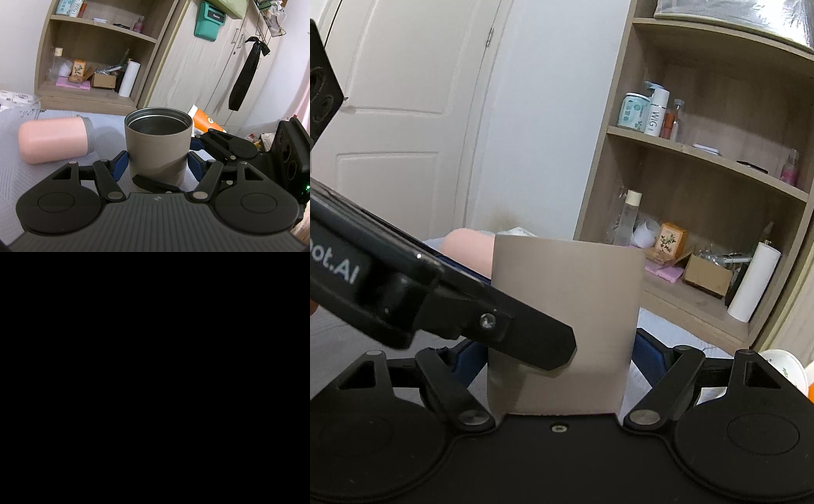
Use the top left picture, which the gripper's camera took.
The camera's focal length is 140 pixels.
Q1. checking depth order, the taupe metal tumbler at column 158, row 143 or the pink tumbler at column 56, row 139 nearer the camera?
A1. The taupe metal tumbler.

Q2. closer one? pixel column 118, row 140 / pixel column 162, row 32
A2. Pixel column 118, row 140.

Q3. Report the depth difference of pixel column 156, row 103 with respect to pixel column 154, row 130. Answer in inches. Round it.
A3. 19 inches.

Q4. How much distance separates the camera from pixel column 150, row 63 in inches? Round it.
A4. 23 inches.

